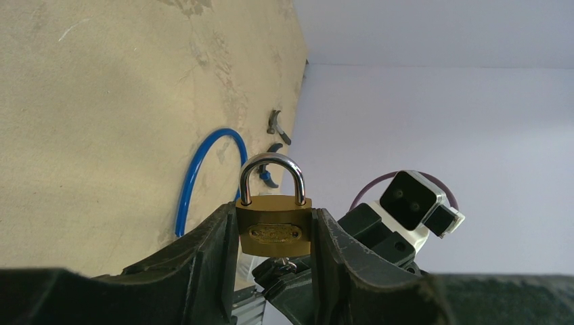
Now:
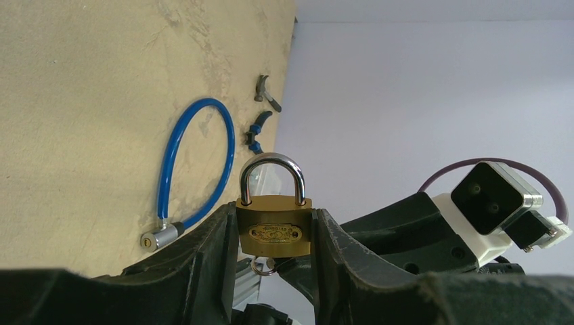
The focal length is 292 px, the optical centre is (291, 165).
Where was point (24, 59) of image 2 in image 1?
[87, 90]
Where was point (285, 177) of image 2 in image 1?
hidden
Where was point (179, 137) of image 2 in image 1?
[199, 161]
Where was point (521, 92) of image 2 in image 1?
[519, 132]
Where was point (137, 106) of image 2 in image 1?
[166, 132]
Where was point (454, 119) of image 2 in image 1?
[456, 156]
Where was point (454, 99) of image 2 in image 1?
[455, 138]
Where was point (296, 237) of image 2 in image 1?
moved
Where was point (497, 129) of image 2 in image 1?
[498, 167]
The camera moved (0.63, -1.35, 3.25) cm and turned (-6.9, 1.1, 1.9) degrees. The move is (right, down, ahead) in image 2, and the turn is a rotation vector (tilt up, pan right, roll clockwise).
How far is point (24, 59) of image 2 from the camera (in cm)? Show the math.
Same point in image 1: (87, 90)
Lens distortion: small
Corrected for the turn = (87, 90) rotated by (6.9, -1.1, -1.9) degrees = (67, 57)
Shift in x = 67 - 24 = 43 px
Pixels from centre = 67 - 291 = -224 px
Depth = (focal length × move right - pixels from centre × move ahead) / shift = (292 × 0.63 - (-224) × 3.25) / 43 = (183.96 - (-728)) / 43 = 911.96 / 43 = 21.2 cm
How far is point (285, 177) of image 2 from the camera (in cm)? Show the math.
Same point in image 1: hidden, so can't triangulate
Depth ≈ 82.2 cm
